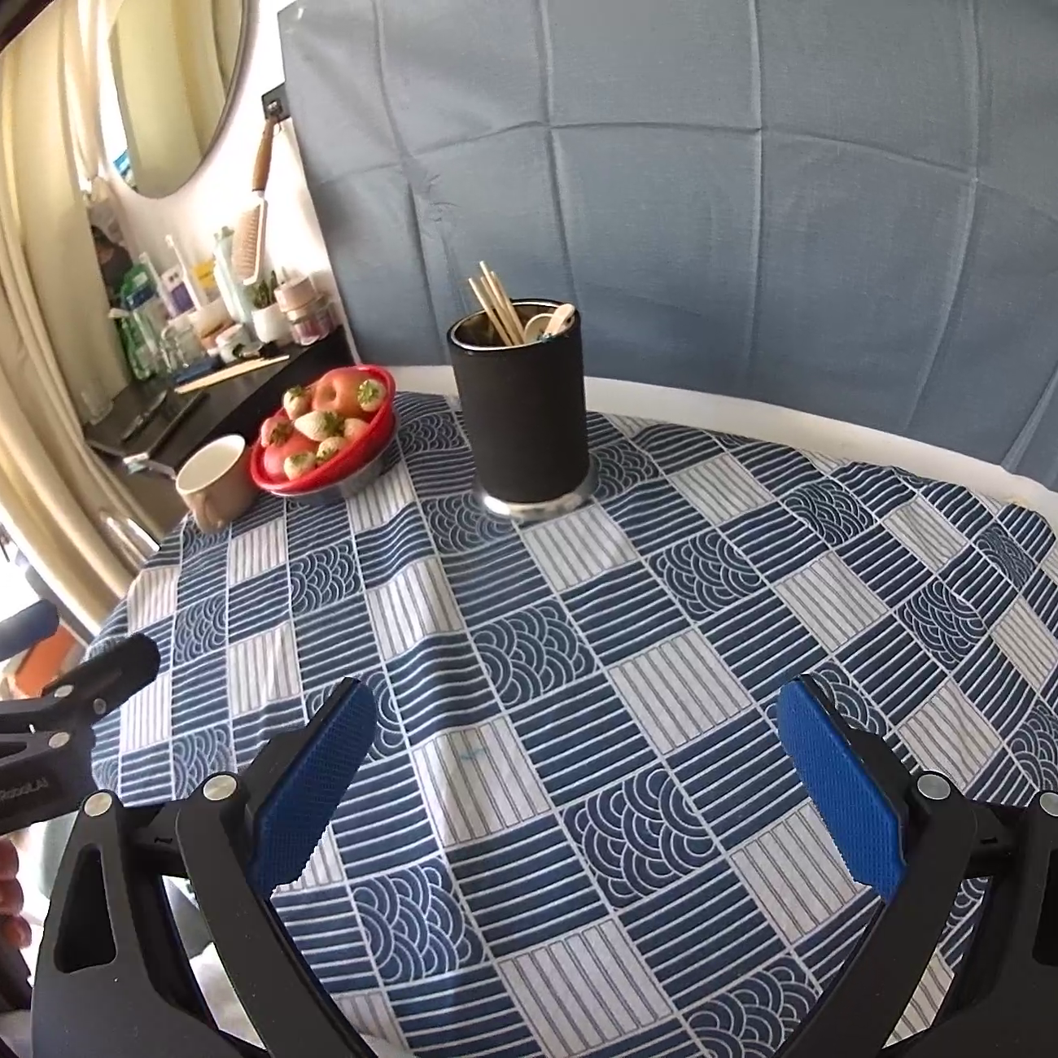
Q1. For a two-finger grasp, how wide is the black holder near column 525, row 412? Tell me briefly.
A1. Measured across, the black holder near column 525, row 412 comes to 0.10 m.

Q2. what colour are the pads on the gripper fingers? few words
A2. Blue

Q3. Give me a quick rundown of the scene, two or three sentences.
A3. An open gripper faces a table covered with a patterned cloth, with a utensil holder, a bowl of fruit and a mug toward the back. A plain fabric sheet hangs behind the table. Off to the left there's a dark shelf with bottles and jars, a round mirror and curtains.

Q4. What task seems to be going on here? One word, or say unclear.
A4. Unclear

